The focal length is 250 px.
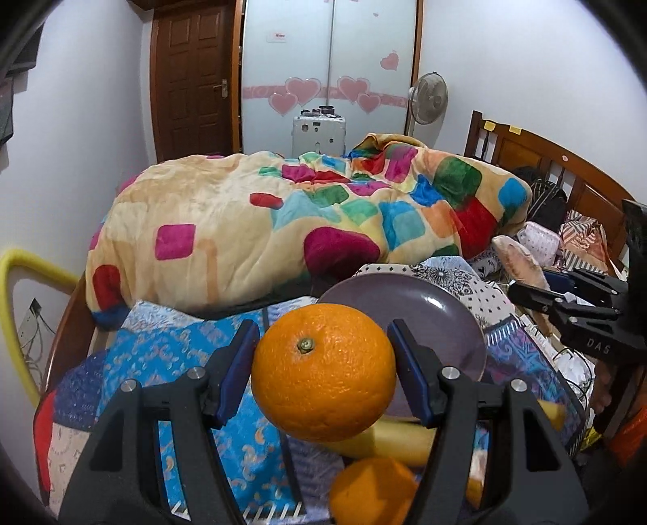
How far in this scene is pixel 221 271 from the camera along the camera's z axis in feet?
1.377

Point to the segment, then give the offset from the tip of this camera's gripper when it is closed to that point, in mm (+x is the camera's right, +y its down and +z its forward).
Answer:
(518, 262), offset (157, -33, 26)

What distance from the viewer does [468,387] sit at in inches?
2.50

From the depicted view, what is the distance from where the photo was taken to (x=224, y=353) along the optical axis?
8.5 cm

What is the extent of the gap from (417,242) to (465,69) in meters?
1.667

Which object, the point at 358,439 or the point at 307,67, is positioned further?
the point at 307,67

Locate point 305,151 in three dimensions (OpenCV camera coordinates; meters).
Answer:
(-0.132, -0.741, 1.572)

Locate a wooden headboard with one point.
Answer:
(566, 177)

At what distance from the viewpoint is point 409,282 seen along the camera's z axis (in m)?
0.310

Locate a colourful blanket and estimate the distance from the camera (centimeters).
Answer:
(307, 218), 46.0 centimeters

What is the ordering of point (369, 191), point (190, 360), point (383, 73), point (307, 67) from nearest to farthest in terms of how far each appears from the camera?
point (190, 360) → point (369, 191) → point (307, 67) → point (383, 73)

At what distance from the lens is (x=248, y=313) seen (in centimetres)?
27.9

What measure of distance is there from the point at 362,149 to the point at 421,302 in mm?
988

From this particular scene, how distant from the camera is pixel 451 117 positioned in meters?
1.473

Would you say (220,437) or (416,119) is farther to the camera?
(416,119)

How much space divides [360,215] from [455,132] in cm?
154.3

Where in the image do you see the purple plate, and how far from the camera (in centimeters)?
[437,307], 27.9 centimeters

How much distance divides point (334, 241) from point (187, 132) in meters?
2.412

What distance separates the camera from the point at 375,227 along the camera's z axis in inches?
20.74

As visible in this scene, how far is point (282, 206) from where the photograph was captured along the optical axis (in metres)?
0.573

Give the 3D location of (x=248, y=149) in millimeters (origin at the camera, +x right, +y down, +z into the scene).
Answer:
(-608, -882, 1774)
